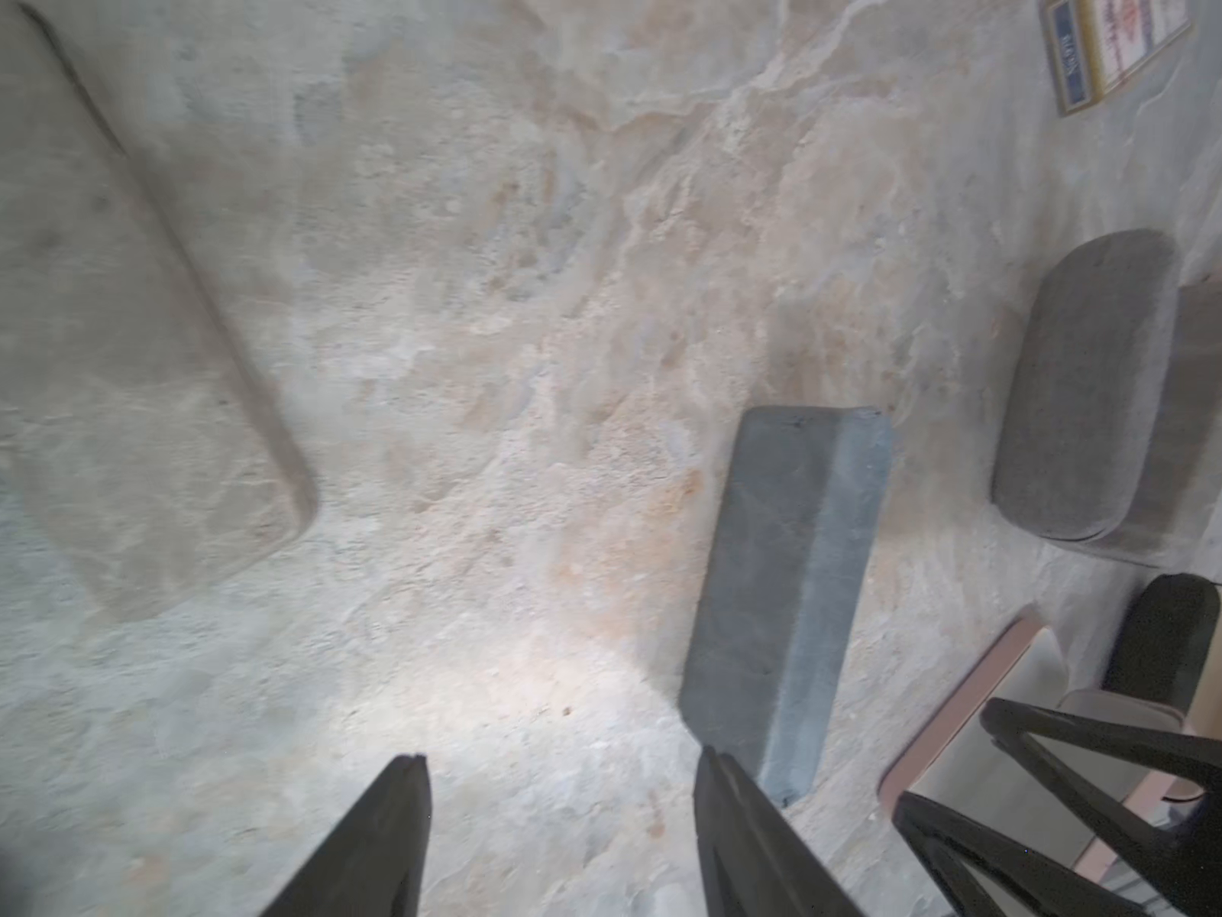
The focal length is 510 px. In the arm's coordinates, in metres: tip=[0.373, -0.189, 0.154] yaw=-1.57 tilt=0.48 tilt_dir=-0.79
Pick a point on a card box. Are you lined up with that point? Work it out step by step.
Card box: at (1113, 49)
Going straight down, the gripper lands at: (460, 557)
Error right in the picture ≈ 0.342 m
Error up in the picture ≈ 0.233 m
Picture right, in the arm's axes = (cos(yaw), sin(yaw)) = (cos(-1.57), sin(-1.57)) = (0.001, -1.000)
Picture up, in the arm's axes = (-sin(yaw), cos(yaw)) = (1.000, 0.001)
Move = error right × picture right + error up × picture up = 0.342 × (0.001, -1.000) + 0.233 × (1.000, 0.001) = (0.233, -0.342) m
Target = tip + move = (0.373, -0.189) + (0.233, -0.342) = (0.606, -0.531) m
Distance to move = √(0.233² + (-0.342)²) = 0.414 m
Lined up (within 0.02 m)? 0.414 ≥ 0.02, so no
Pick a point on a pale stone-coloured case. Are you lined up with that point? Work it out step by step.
Pale stone-coloured case: at (76, 303)
Going straight down, the gripper lands at: (460, 557)
Error right in the picture ≈ -0.109 m
Error up in the picture ≈ 0.090 m
Picture right, in the arm's axes = (cos(yaw), sin(yaw)) = (cos(-1.57), sin(-1.57)) = (0.001, -1.000)
Picture up, in the arm's axes = (-sin(yaw), cos(yaw)) = (1.000, 0.001)
Move = error right × picture right + error up × picture up = -0.109 × (0.001, -1.000) + 0.090 × (1.000, 0.001) = (0.090, 0.109) m
Target = tip + move = (0.373, -0.189) + (0.090, 0.109) = (0.463, -0.080) m
Distance to move = √(0.090² + 0.109²) = 0.141 m
Lined up (within 0.02 m)? 0.141 ≥ 0.02, so no
